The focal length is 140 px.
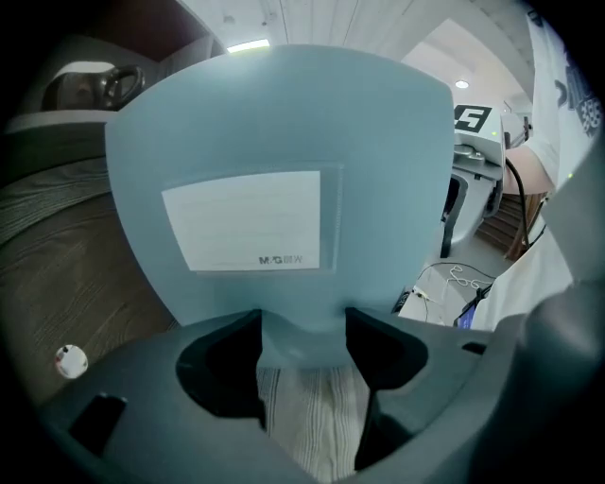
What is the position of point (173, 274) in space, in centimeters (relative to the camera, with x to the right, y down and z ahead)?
(-8.3, 2.2, 7.1)

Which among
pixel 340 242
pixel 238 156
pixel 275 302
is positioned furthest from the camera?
pixel 275 302

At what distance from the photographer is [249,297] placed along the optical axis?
0.080 m

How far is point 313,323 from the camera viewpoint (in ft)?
0.313

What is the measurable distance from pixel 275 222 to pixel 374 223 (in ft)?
0.143

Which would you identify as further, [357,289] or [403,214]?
[357,289]

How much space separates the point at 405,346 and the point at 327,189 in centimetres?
6.4

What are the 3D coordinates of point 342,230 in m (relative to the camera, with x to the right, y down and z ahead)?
(0.017, -0.004, 0.060)

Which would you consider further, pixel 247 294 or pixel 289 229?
pixel 247 294

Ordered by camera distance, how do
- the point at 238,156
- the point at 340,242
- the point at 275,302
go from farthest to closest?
the point at 275,302, the point at 340,242, the point at 238,156

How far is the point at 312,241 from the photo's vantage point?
0.062m

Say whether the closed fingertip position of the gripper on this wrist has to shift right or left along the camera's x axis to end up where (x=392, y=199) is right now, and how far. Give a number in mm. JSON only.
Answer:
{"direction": "right", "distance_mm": 30}

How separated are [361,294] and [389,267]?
0.95 inches

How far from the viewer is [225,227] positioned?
0.186 feet

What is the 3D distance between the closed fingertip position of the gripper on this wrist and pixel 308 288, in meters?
0.041

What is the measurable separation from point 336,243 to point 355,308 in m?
0.050

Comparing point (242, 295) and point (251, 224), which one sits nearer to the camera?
point (251, 224)

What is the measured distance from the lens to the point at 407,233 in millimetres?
64

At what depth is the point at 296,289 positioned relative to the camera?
7.9cm

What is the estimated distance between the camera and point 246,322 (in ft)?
0.212

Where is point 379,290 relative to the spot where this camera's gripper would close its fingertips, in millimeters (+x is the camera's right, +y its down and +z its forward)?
(40, -21, -28)

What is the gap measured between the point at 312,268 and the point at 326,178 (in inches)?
1.71

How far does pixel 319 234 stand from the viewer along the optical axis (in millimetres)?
61

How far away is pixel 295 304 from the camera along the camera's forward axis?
3.35 inches

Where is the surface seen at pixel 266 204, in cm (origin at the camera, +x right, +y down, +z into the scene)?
(-1.4, -1.4, 5.3)

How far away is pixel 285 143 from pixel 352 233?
45mm
